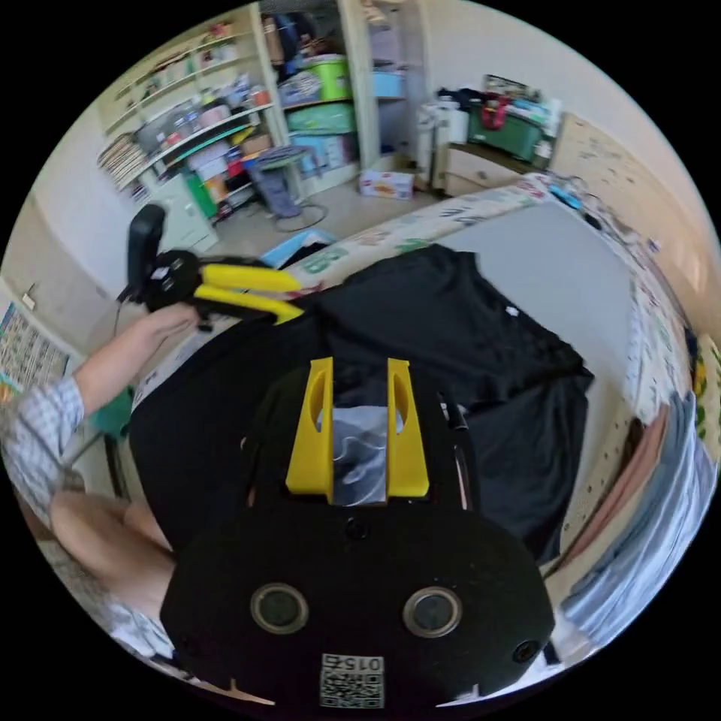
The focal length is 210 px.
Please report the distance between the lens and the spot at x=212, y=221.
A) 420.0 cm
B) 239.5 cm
B
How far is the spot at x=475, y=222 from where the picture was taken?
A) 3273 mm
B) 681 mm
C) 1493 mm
B
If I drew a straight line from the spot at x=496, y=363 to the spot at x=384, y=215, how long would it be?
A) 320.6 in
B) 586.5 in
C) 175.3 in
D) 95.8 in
D
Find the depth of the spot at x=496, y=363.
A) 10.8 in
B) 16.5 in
B
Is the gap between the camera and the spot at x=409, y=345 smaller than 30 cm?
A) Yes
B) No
B
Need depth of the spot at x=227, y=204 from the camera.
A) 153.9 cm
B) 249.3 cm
B
